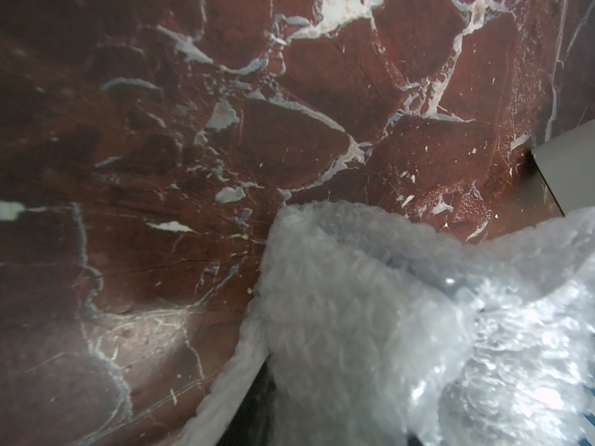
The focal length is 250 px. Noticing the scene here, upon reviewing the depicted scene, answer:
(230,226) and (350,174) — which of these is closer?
(230,226)

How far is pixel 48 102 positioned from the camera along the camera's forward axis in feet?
0.29

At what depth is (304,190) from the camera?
13.4cm

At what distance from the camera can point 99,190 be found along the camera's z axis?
10.0 cm

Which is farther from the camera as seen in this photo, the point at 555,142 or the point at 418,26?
the point at 555,142

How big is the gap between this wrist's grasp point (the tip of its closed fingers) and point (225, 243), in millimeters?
64

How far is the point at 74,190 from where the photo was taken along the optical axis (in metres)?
0.10

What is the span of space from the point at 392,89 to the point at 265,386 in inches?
6.09

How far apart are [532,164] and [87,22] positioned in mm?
340

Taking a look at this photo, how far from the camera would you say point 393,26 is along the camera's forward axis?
0.14m

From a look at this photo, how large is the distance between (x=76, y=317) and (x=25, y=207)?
0.04m

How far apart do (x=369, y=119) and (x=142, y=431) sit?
0.19 m

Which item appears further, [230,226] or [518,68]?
[518,68]

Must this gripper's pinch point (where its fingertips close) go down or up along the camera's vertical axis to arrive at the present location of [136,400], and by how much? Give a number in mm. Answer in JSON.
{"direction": "down", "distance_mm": 25}

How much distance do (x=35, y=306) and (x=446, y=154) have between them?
0.23 m

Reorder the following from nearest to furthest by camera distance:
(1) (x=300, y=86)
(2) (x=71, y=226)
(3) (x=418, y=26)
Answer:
(2) (x=71, y=226) < (1) (x=300, y=86) < (3) (x=418, y=26)

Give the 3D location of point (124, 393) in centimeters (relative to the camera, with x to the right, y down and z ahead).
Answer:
(-7.6, 7.1, 11.7)

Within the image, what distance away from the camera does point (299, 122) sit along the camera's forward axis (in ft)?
0.41

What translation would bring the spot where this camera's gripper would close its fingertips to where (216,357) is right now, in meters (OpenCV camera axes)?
(-0.049, 0.014, 0.037)

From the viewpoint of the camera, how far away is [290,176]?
0.426 feet

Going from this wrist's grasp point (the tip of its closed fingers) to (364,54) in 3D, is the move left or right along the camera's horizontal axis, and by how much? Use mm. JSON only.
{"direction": "right", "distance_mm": 30}

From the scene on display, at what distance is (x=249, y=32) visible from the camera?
109 mm

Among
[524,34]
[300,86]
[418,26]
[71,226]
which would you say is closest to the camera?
[71,226]

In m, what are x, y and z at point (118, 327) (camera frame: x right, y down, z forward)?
(-0.075, 0.041, 0.111)

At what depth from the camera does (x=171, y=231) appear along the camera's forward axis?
0.368 ft

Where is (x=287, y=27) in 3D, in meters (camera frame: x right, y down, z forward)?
(-0.004, -0.084, 0.114)

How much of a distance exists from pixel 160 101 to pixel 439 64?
16.5cm
